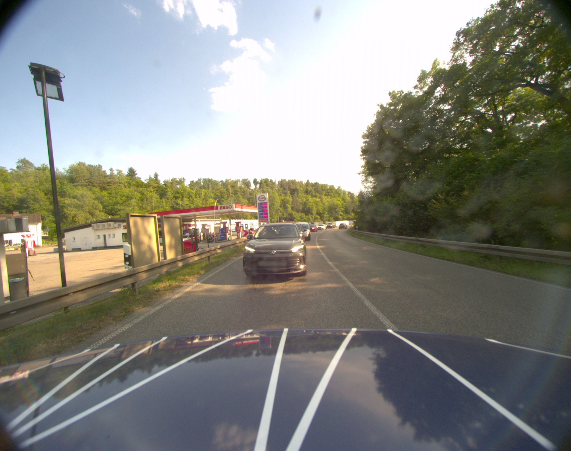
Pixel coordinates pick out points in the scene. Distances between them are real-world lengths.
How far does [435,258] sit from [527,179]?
13.5 ft

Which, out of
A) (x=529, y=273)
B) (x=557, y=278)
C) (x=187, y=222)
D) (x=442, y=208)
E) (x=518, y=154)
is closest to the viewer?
(x=557, y=278)

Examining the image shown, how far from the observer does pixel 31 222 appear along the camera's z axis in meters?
53.4

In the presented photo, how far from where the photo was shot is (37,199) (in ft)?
214

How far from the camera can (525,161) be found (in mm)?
7227

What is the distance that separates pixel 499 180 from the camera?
13317 mm

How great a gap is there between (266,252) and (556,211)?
9.58 metres

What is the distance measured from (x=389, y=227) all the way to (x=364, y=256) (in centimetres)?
867

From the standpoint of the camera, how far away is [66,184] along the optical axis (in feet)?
258

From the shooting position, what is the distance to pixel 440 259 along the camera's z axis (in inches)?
331

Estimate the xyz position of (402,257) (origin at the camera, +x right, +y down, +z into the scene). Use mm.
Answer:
(5552, 1522, 9559)

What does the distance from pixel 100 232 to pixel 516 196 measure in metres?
46.1

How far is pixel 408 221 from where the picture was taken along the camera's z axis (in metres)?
14.7

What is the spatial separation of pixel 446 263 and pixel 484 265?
4.20 ft

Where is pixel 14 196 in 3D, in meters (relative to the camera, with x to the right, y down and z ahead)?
(-85.95, -9.22, 64.53)

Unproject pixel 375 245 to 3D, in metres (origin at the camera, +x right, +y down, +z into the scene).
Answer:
(6.63, 1.50, 14.81)

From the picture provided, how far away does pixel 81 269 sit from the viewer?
1374 centimetres

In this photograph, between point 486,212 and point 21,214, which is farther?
point 21,214

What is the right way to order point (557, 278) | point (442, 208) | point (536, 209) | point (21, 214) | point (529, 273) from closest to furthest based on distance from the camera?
point (557, 278) < point (529, 273) < point (536, 209) < point (442, 208) < point (21, 214)

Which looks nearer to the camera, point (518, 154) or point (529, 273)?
point (529, 273)

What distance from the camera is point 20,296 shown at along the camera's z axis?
558 centimetres

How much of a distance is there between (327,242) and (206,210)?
20276 mm

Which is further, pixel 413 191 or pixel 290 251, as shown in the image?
pixel 413 191
